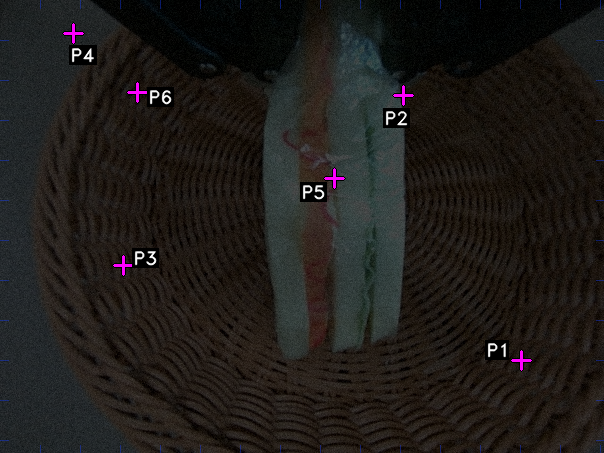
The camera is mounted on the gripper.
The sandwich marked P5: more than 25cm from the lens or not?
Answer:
No
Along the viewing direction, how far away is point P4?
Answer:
Looks like 26.2cm.
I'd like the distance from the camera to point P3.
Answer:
Roughly 17.5cm.
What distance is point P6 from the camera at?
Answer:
Maybe 19.9cm.
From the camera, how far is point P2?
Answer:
It's 23.9cm away.
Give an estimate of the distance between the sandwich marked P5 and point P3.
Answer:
I get 11.7cm.
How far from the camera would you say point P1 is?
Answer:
About 17.3cm.
